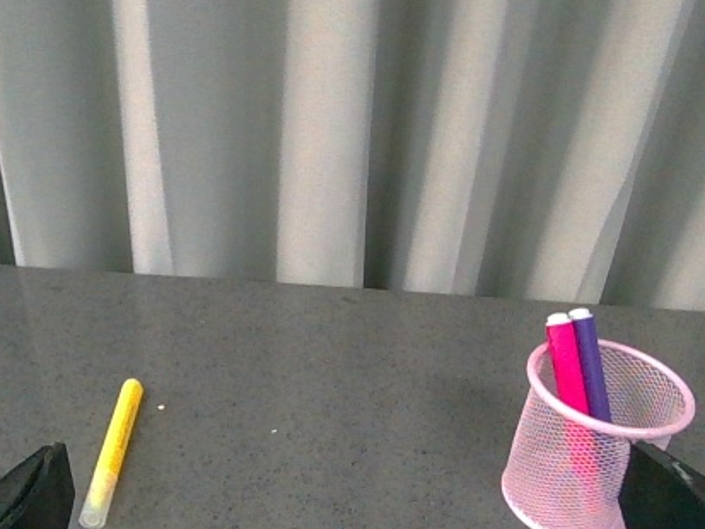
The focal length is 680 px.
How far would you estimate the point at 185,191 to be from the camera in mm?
626

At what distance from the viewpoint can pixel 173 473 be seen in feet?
1.393

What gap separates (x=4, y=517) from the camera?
7.3 cm

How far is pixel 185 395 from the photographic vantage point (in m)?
0.502

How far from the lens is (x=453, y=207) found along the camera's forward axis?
0.651 metres

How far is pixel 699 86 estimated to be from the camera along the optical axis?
2.134 ft

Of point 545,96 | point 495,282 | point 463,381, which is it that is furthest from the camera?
point 495,282

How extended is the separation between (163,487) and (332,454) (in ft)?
0.381

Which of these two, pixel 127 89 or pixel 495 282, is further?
pixel 495 282

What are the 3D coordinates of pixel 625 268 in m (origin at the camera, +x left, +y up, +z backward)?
(-0.275, -0.006, -0.725)

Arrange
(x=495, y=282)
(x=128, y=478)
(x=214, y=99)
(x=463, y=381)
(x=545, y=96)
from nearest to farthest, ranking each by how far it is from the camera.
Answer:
(x=128, y=478) < (x=463, y=381) < (x=214, y=99) < (x=545, y=96) < (x=495, y=282)

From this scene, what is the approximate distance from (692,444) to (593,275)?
20.8 cm

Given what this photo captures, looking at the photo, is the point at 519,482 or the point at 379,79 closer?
the point at 519,482

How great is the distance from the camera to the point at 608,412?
0.401 meters

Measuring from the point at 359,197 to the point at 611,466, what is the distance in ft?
1.118

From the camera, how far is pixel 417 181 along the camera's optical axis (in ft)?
2.152

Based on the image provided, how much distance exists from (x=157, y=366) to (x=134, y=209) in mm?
182

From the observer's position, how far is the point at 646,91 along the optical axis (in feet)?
1.934

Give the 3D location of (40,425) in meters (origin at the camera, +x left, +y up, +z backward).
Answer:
(0.221, -0.114, -0.454)

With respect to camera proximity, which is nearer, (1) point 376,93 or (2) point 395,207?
(1) point 376,93

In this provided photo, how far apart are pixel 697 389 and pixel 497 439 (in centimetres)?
20.4

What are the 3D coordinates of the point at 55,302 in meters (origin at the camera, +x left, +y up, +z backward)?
(0.278, -0.035, -0.611)

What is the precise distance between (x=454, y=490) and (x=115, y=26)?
456 millimetres
